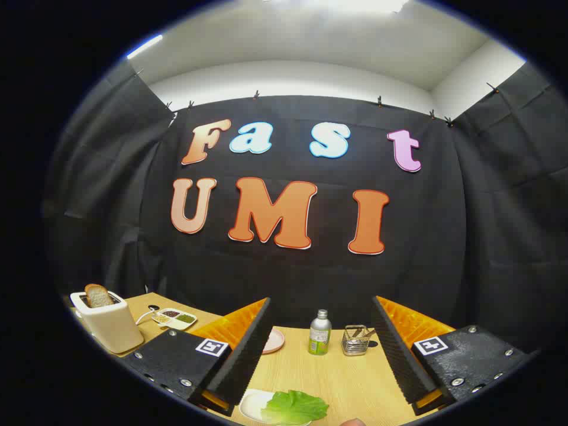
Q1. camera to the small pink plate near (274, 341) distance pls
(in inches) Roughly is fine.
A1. 20 inches

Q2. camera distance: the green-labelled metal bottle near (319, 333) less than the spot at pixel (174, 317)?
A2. yes

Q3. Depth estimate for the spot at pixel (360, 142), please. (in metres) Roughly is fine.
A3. 0.80 metres

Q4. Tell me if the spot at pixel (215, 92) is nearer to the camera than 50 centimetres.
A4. no

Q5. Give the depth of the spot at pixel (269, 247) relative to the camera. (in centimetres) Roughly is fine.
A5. 78 centimetres

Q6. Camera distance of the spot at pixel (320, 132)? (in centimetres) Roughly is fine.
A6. 84 centimetres

